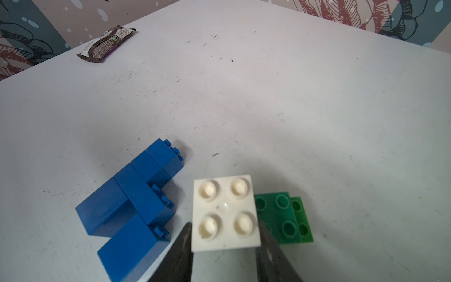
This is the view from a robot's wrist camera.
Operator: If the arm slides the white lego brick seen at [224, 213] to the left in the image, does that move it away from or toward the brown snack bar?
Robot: toward
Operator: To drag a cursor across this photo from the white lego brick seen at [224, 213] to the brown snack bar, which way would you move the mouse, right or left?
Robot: left
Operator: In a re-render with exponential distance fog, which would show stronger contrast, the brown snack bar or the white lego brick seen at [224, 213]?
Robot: the white lego brick
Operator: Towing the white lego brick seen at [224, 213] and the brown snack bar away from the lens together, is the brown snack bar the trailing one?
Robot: no
